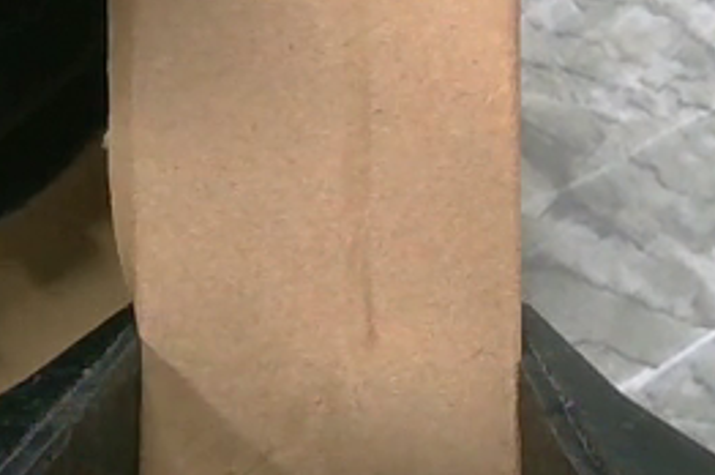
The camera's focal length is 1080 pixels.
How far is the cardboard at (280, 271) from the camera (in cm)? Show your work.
Actual size ~ 4.4 cm
Edge pixels: (129, 274), (516, 267)
Size in the image = sqrt((516 - 129)**2 + (274 - 267)**2) = 387 px
Depth = focal length * actual size / size in the image = 1080 * 4.4 / 387 = 12.3 cm
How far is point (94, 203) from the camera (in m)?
0.205
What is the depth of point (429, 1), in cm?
12.3
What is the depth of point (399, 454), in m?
0.121
